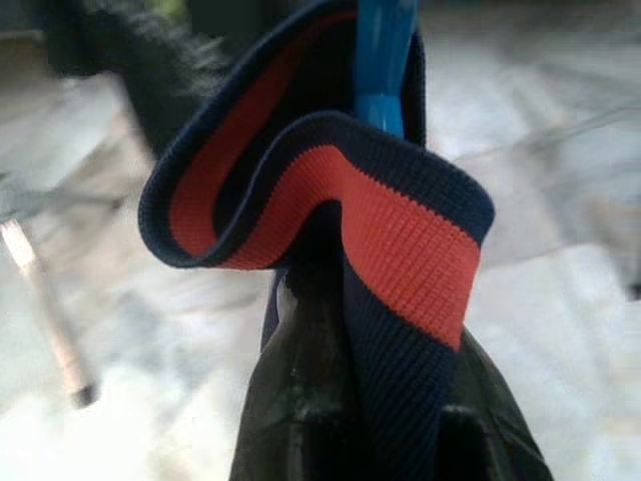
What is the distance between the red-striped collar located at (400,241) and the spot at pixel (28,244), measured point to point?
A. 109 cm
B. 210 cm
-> A. 109 cm
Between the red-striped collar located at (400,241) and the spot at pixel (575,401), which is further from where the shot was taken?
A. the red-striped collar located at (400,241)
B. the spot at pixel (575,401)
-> B. the spot at pixel (575,401)
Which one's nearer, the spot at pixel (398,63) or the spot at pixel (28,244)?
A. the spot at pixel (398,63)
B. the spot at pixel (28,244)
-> A. the spot at pixel (398,63)
